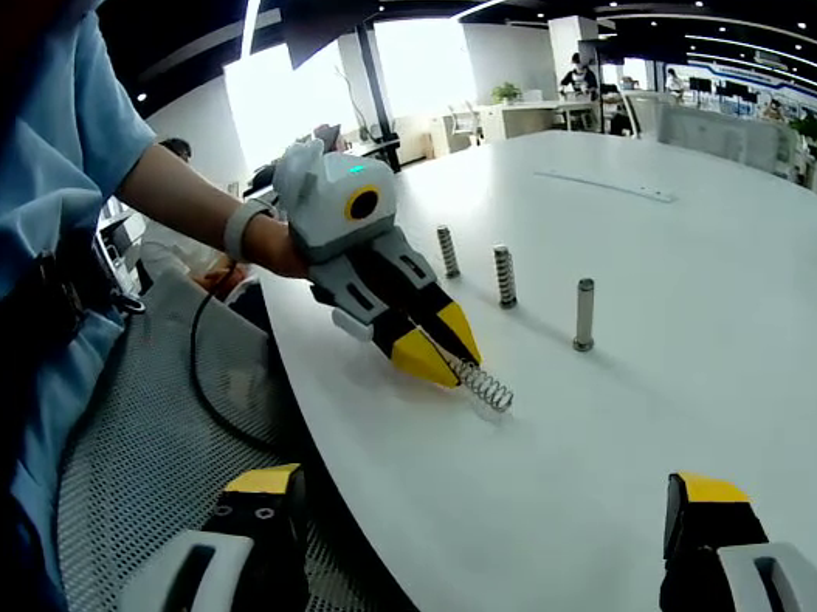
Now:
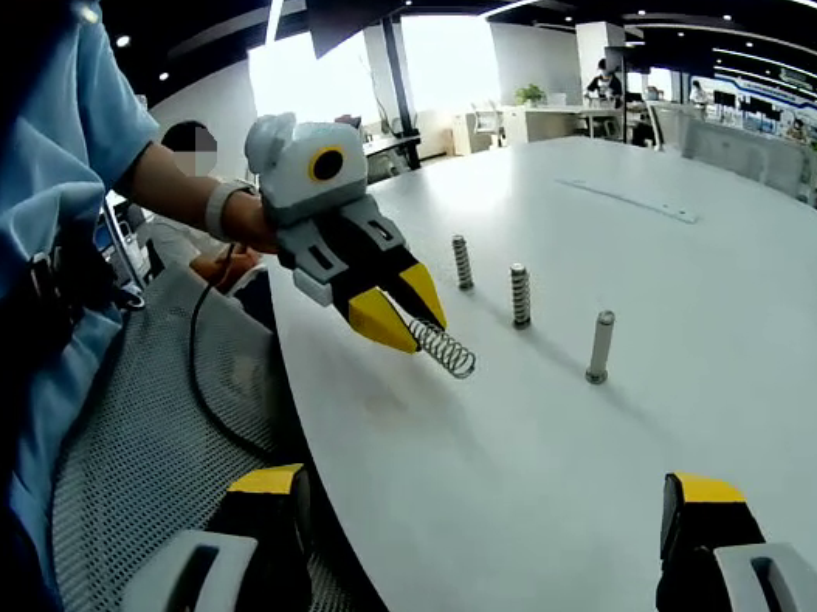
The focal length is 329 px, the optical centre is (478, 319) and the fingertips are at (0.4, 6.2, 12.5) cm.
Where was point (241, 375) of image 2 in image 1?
[242, 376]
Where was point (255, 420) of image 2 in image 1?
[256, 416]
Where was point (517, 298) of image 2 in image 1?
[501, 278]
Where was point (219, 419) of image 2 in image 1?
[221, 415]
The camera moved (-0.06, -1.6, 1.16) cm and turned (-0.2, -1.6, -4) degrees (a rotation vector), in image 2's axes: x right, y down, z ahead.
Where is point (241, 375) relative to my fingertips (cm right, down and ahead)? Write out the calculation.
In image 1: (242, 376)
Lens distortion: too large to triangulate
Depth ≈ 24.6 cm
Right of the camera ≈ -22.3 cm
Down from the camera ≈ 5.2 cm
From the fingertips = (right, down, depth) - fingertips = (-22.3, 5.2, 24.6) - (0.4, 6.2, 12.5) = (-22.7, -1.0, 12.1) cm
Between the fingers? no
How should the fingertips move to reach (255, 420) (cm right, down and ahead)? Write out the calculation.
In image 1: (256, 416)
Lens distortion: too large to triangulate
Depth ≈ 22.0 cm
Right of the camera ≈ -18.8 cm
Down from the camera ≈ 8.5 cm
From the fingertips = (right, down, depth) - fingertips = (-18.8, 8.5, 22.0) - (0.4, 6.2, 12.5) = (-19.2, 2.3, 9.5) cm
Between the fingers? no
